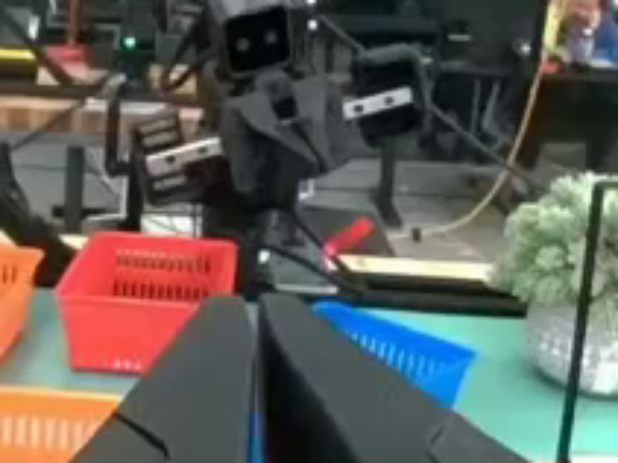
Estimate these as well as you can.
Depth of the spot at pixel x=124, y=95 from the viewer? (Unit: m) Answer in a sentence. The camera is separated from the spot at pixel x=124, y=95 by 1.59 meters.
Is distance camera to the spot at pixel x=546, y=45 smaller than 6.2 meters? yes
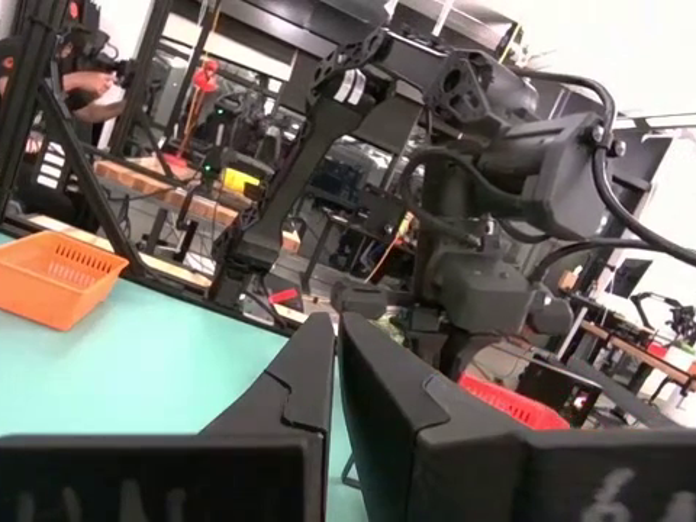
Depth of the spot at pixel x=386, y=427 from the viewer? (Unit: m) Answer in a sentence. The camera is separated from the spot at pixel x=386, y=427 by 0.07 meters.
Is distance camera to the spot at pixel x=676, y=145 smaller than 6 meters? yes
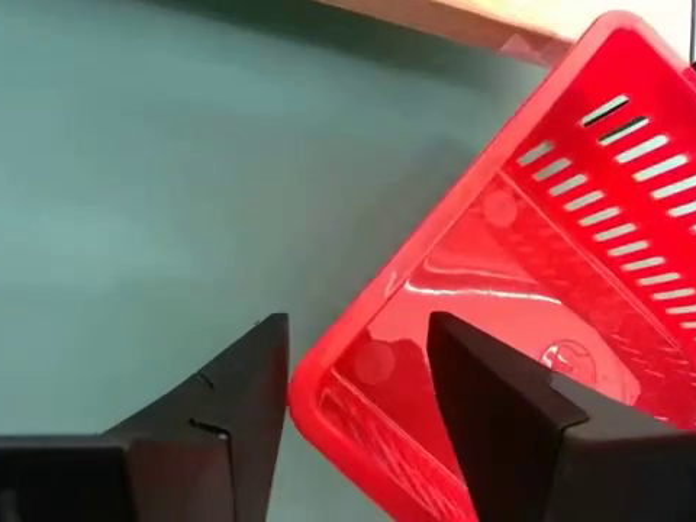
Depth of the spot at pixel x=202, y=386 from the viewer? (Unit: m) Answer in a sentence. The camera is separated from the spot at pixel x=202, y=386 by 0.07 meters.
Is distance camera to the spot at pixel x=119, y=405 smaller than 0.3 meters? yes
